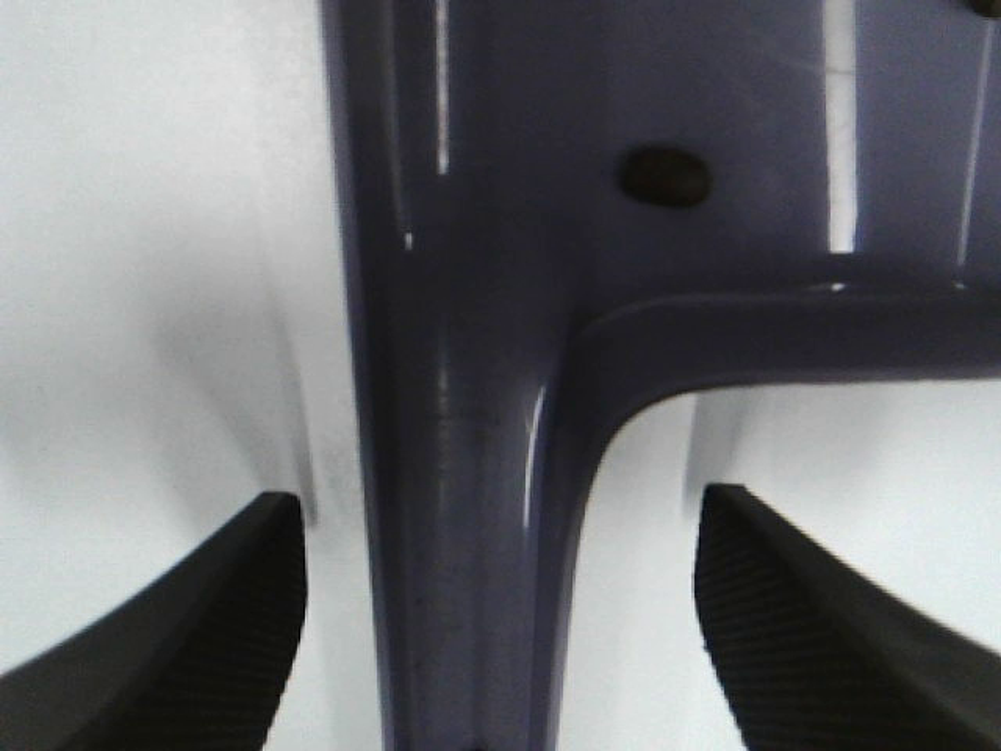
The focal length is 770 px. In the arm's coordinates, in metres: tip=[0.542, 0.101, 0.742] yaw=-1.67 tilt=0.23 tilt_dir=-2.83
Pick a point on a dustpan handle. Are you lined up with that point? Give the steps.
Dustpan handle: at (471, 517)
Where the gripper would land: (489, 486)
Error right in the picture: about -0.003 m
Error up in the picture: about -0.006 m
Picture right, in the arm's axes = (cos(yaw), sin(yaw)) = (cos(-1.67), sin(-1.67)) = (-0.099, -0.995)
Picture up, in the arm's axes = (-sin(yaw), cos(yaw)) = (0.995, -0.099)
Move = error right * picture right + error up * picture up = -0.003 * (-0.099, -0.995) + (-0.006) * (0.995, -0.099) = (-0.006, 0.004) m
New position = tip + move = (0.542, 0.101) + (-0.006, 0.004) = (0.536, 0.105) m
Distance to move = sqrt((-0.006)^2 + 0.004^2) = 0.007 m
Lined up (within 0.02 m)? 0.007 < 0.02, so yes
